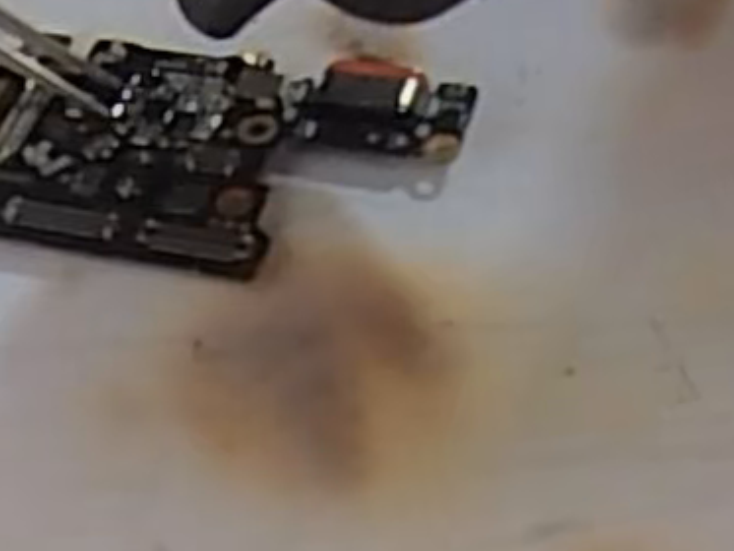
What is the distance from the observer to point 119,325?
103mm

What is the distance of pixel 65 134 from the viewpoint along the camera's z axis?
0.372 feet

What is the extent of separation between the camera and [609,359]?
0.315 ft

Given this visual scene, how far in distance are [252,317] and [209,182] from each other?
0.014m

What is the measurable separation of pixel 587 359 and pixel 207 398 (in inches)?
1.07

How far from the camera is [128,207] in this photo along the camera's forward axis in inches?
4.23

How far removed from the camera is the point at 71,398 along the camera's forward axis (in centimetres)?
9.9

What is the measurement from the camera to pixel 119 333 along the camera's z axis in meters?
0.103

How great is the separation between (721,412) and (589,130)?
0.029 meters

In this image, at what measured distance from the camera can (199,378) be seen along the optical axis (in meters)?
0.099

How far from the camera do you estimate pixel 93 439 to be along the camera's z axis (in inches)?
3.79

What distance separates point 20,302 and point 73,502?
20 millimetres

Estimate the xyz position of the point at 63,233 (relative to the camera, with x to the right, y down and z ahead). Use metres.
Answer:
(-0.024, -0.003, 0.107)

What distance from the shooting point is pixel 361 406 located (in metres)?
0.095

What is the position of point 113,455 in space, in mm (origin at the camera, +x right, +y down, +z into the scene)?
(-18, 12, 95)

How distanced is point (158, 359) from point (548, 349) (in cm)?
2.8

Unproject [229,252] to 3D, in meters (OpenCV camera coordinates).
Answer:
(-0.010, -0.002, 0.103)
